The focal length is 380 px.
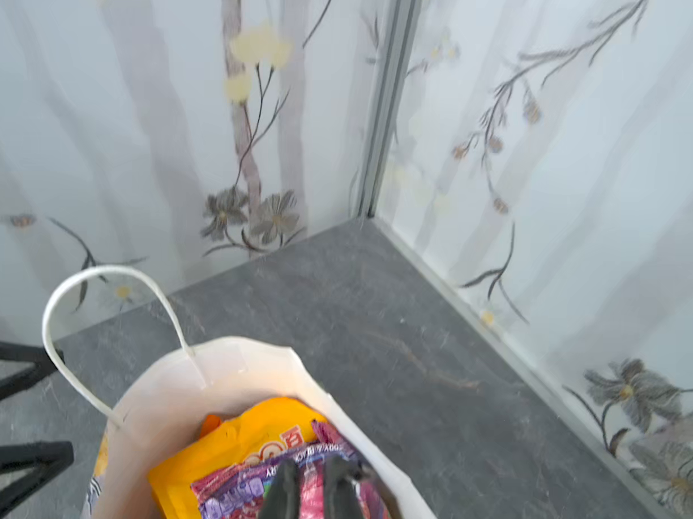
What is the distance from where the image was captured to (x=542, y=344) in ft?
1.997

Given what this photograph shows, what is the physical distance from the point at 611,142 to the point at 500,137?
5.21 inches

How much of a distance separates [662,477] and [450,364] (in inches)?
10.82

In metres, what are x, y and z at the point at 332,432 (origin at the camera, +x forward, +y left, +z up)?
(0.290, 0.012, -0.123)

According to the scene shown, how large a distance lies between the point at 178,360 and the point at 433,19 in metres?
0.547

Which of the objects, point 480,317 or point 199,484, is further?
point 480,317

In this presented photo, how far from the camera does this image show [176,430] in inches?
11.81

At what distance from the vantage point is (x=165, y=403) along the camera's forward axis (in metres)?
0.276

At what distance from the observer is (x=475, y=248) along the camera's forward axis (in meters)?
0.649

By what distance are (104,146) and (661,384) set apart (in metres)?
0.727

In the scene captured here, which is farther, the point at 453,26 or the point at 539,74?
the point at 453,26

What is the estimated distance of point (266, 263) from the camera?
677 mm

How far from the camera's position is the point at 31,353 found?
23.8cm

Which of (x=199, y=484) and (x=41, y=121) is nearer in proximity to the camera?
(x=199, y=484)

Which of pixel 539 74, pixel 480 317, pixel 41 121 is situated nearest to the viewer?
pixel 41 121

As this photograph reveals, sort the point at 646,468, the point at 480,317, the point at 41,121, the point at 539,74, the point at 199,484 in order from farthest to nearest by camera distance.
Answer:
the point at 480,317 → the point at 646,468 → the point at 539,74 → the point at 41,121 → the point at 199,484

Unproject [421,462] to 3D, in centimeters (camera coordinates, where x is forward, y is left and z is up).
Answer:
(49.9, -9.3, -24.2)

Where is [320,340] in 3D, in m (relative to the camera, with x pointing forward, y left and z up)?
(0.593, 0.043, -0.117)

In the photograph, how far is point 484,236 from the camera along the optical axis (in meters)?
0.626

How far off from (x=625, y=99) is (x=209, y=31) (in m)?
0.463

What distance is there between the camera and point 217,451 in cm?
27.0

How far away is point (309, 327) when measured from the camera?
0.604 metres

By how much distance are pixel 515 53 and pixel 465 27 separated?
0.263 ft
